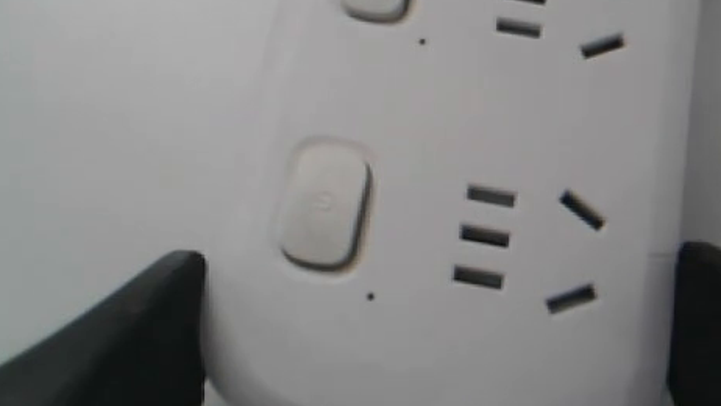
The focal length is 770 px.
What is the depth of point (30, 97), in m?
0.151
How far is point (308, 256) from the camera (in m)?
0.112
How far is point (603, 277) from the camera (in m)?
0.113
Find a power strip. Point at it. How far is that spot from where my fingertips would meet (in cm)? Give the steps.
Where the fingertips would meet: pixel (441, 333), depth ≈ 12.0 cm
Power strip: pixel (442, 288), depth ≈ 11.1 cm
Ahead = object depth - fingertip depth = 11.1 - 12.0 = -0.9 cm
Right of the fingertips ≈ 0.0 cm
Down from the fingertips ≈ -0.9 cm
Total distance = sqrt(ahead^2 + right^2 + down^2) = sqrt((-0.9)^2 + 0.0^2 + (-0.9)^2) = 1.3 cm
